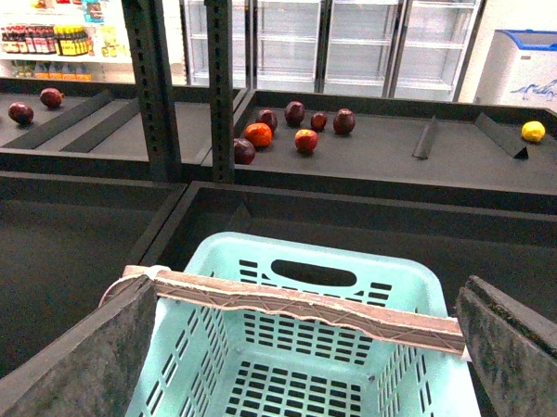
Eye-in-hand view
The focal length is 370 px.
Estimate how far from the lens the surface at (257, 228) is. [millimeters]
approximately 825 mm
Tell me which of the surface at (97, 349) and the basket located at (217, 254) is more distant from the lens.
the basket located at (217, 254)
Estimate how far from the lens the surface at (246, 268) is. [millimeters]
approximately 479 mm
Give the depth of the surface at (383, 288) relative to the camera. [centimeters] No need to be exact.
approximately 46 cm
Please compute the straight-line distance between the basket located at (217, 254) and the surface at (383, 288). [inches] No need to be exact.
approximately 8 in
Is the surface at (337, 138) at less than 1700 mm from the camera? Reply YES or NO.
YES
